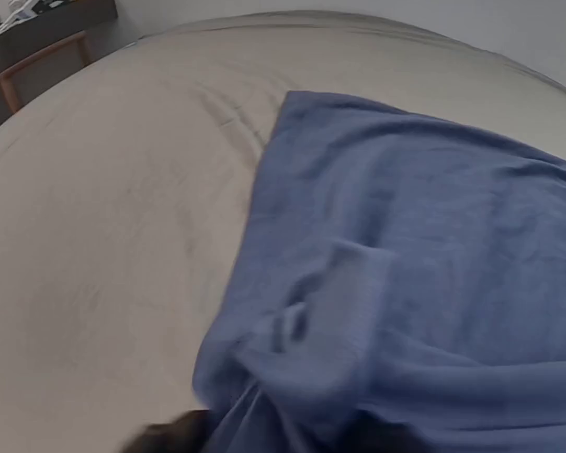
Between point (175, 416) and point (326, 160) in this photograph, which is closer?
point (175, 416)

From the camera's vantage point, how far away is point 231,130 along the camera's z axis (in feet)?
0.847

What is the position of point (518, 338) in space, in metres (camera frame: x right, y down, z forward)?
(0.149, 0.062, 0.139)

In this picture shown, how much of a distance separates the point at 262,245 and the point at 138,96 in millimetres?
336

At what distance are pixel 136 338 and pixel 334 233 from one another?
5.21 inches

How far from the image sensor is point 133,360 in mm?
115

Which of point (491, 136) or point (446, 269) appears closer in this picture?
point (446, 269)

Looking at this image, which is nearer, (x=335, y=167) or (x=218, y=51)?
(x=335, y=167)

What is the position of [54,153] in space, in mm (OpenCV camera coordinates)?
(-258, -97, 274)

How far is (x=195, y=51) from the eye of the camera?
54.5 centimetres

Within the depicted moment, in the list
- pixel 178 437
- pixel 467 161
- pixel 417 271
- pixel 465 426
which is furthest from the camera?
pixel 467 161

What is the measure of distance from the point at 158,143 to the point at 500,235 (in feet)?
0.985

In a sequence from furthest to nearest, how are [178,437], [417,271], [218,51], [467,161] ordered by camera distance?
[218,51] > [467,161] > [417,271] > [178,437]

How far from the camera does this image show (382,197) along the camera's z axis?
22.2 centimetres

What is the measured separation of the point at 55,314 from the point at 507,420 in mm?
262

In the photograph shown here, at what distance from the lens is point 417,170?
23.1 centimetres

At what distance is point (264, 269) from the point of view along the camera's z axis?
0.537 ft

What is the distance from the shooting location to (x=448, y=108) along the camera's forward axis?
1.051 ft

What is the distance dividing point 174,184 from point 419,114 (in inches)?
9.83

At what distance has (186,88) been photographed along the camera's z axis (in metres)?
0.360

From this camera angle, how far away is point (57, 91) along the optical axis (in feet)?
1.740

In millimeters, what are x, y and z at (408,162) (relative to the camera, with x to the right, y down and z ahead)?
(105, -57, 238)

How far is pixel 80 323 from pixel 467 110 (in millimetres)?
449
